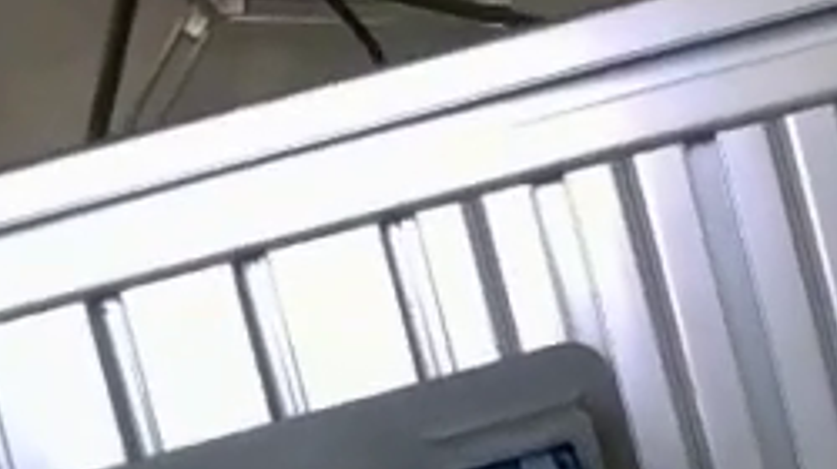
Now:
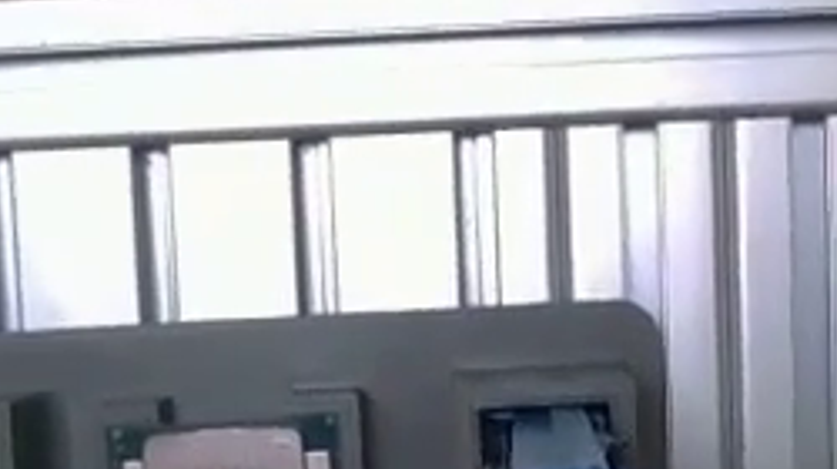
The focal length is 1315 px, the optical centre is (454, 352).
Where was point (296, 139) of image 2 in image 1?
[236, 260]
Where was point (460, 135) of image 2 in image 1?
[385, 224]
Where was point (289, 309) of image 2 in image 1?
[263, 418]
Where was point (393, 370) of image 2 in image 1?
[370, 454]
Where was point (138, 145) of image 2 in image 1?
[92, 298]
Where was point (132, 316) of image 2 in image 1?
[119, 456]
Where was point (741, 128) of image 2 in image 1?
[639, 162]
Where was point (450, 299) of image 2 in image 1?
[409, 377]
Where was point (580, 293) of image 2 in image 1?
[527, 344]
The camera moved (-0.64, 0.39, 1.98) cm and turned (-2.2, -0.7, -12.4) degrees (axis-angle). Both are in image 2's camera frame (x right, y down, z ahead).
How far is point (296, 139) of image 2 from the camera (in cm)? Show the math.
Same point in image 1: (236, 260)
Lens distortion: small
Corrected for the turn = (236, 260) rotated by (2.2, 0.7, 12.4) degrees = (282, 167)
Parallax in y = 167 − 139 = 28 px
Pixels from centre = 167 − 352 = -185 px
Depth = (focal length × move down − pixels from centre × move ahead) ÷ parallax = (1315 × 0.39 − (-185) × 1.98) ÷ 28 = (512.85 − (-366.3)) ÷ 28 = 879.15 ÷ 28 = 31.4 cm
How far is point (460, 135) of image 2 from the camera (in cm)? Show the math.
Same point in image 1: (385, 224)
Lens distortion: small
Corrected for the turn = (385, 224) rotated by (2.2, 0.7, 12.4) degrees = (435, 163)
Parallax in y = 163 − 135 = 28 px
Pixels from centre = 163 − 352 = -189 px
Depth = (focal length × move down − pixels from centre × move ahead) ÷ parallax = (1315 × 0.39 − (-189) × 1.98) ÷ 28 = (512.85 − (-374.22)) ÷ 28 = 887.07 ÷ 28 = 31.7 cm
